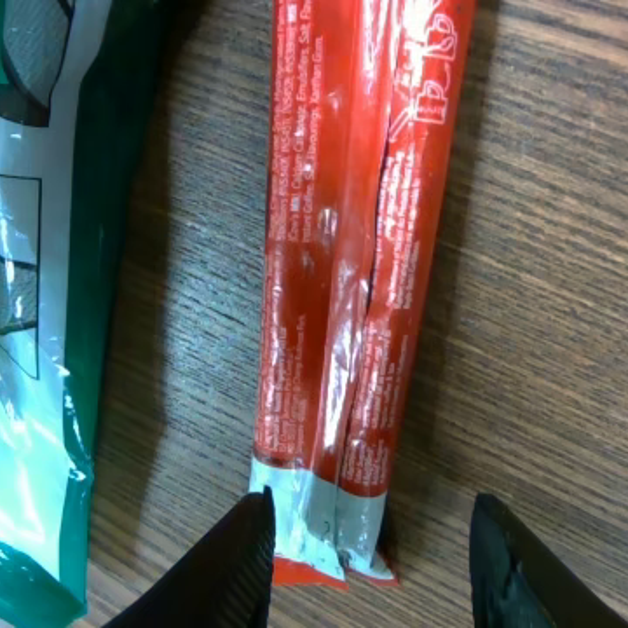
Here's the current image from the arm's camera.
whats the distance to the packet located at [367, 84] from the gripper fingers
(Unit: m) Roughly is fine. Tell me briefly. Answer: 0.07 m.
